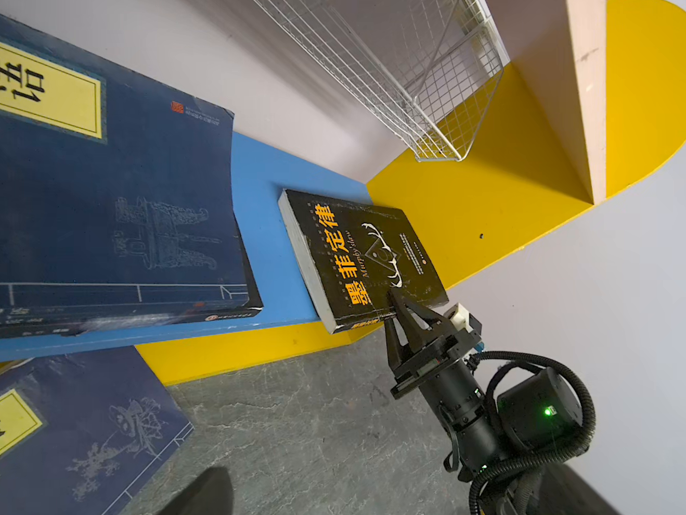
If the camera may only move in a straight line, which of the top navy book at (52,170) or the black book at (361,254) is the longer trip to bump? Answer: the black book
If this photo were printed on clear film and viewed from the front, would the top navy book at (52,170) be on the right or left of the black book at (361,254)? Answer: left
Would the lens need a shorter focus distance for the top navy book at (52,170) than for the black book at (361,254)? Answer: yes
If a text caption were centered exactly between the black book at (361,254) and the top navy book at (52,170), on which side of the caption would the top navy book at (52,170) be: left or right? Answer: left
